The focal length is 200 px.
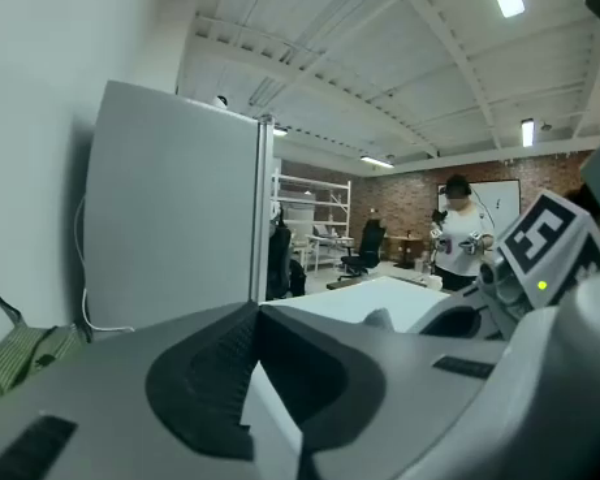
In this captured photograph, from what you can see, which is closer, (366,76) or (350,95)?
(366,76)

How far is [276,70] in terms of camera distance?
1.87 metres

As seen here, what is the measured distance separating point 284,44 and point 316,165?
10.868ft

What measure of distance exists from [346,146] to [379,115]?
1.85 metres

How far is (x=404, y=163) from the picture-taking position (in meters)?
5.16

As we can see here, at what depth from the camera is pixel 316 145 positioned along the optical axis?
4482 millimetres

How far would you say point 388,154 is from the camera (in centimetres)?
496.8

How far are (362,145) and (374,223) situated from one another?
2.42m

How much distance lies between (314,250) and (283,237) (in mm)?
2641

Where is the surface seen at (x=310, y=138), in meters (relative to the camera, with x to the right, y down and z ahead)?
(0.322, -2.391, 4.314)

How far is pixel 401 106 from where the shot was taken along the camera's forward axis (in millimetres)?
2839

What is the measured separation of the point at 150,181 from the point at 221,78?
281.9 centimetres

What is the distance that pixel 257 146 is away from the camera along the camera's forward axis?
0.66 m

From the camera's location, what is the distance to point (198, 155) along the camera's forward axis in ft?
1.69

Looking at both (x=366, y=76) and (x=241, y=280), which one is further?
(x=366, y=76)

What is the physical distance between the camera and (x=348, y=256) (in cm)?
383.3

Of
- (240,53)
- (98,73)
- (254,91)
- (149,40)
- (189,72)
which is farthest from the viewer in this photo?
(254,91)

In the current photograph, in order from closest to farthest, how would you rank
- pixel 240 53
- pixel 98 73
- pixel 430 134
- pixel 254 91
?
pixel 98 73 < pixel 240 53 < pixel 254 91 < pixel 430 134

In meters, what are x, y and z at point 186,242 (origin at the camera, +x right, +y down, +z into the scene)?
(-0.342, 0.017, 0.538)

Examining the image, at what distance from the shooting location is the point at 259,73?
185.4cm

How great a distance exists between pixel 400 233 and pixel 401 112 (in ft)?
10.64

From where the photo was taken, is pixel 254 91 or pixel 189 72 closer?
pixel 189 72

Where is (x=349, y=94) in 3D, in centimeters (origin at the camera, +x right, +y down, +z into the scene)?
(88.0, -221.3, 258.0)
